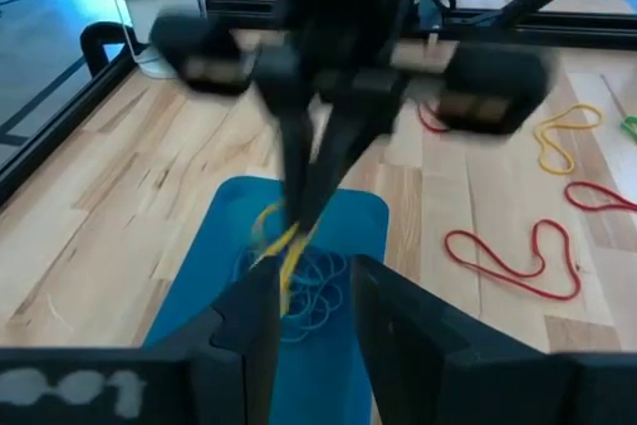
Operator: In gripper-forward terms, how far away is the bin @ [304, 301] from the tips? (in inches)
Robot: 6.6
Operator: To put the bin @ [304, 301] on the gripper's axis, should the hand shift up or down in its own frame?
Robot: down
